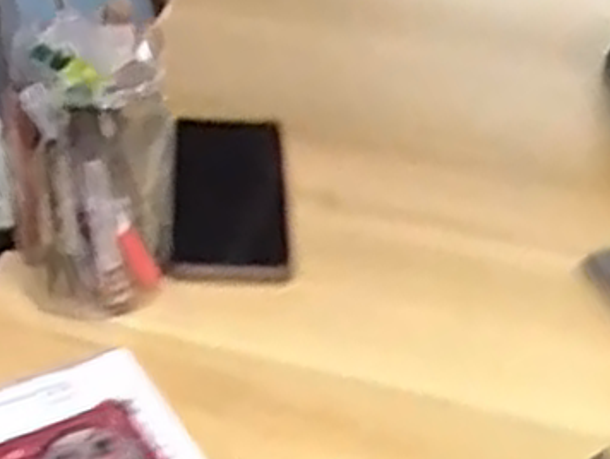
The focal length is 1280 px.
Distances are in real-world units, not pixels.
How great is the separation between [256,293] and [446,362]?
110mm

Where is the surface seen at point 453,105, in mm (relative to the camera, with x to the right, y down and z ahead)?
(118, -100, 1049)

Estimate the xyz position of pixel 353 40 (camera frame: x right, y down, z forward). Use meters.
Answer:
(0.038, -0.149, 1.015)

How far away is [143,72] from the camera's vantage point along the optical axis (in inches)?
24.81

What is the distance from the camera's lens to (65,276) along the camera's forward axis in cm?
70.4

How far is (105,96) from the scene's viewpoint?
63.3cm

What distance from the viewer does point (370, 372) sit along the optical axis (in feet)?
2.248

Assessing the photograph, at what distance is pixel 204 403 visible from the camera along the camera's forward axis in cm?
65.4

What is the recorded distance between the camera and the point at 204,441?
0.634m

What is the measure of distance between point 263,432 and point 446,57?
0.496m

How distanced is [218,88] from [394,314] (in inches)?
11.13

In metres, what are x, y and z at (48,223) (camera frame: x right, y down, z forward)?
(-0.140, -0.003, 0.689)

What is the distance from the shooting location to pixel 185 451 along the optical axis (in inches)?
24.60

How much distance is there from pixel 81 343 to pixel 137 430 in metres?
0.076

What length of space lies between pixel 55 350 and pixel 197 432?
0.097m

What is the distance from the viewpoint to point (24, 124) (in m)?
0.654

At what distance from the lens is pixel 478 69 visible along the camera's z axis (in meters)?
1.060

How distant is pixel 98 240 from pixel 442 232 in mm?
214
